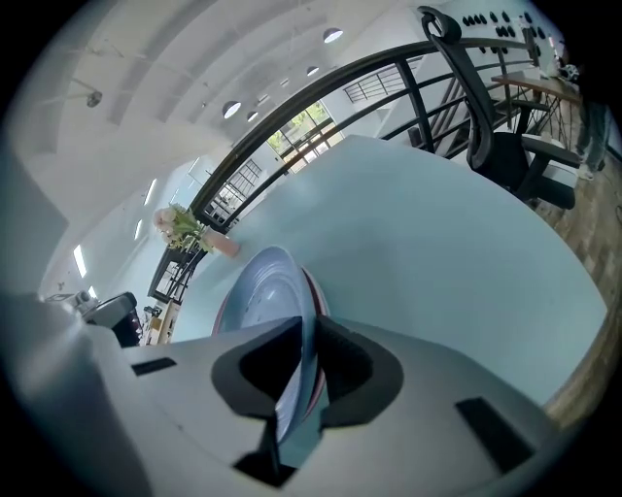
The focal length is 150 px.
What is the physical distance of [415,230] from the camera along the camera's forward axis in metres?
0.164

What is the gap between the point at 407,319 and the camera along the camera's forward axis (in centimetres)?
11.9

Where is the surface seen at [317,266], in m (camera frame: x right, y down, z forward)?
(0.013, 0.034, 0.233)

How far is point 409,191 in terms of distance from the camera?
20.1 cm

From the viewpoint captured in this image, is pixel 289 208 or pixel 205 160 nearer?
pixel 289 208

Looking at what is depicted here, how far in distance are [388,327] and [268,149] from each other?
8.235 metres

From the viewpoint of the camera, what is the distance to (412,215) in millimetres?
177

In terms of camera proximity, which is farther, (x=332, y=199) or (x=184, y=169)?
(x=184, y=169)

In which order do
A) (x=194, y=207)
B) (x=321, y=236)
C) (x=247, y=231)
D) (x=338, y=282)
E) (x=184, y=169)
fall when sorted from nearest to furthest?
1. (x=338, y=282)
2. (x=321, y=236)
3. (x=247, y=231)
4. (x=194, y=207)
5. (x=184, y=169)

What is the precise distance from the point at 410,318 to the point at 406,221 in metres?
0.126

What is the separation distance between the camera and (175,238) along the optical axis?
1.296 feet

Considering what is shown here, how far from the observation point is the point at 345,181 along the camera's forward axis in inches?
13.03

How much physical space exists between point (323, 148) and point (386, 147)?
27.522ft

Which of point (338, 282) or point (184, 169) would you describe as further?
point (184, 169)

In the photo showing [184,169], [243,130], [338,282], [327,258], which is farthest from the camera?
[243,130]

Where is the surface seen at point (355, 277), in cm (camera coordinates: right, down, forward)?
(6.0, 4.2, 18.3)

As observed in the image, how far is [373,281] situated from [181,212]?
540mm

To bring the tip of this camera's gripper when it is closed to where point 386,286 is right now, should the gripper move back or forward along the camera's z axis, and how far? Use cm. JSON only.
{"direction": "forward", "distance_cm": 4.5}

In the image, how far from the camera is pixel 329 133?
0.614m

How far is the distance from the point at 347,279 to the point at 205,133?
668.8 centimetres

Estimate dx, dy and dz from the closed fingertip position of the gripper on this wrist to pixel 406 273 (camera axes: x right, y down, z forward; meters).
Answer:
(0.117, -0.021, 0.039)

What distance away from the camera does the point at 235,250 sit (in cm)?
48.4

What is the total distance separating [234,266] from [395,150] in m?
0.554

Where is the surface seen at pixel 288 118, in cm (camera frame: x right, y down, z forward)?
(-9.3, -56.4, 52.7)

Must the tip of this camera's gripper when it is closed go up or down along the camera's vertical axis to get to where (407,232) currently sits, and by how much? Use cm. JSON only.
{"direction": "up", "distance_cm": 7.0}

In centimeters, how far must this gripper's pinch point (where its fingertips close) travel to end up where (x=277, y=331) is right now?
2.7

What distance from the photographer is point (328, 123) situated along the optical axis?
6.154m
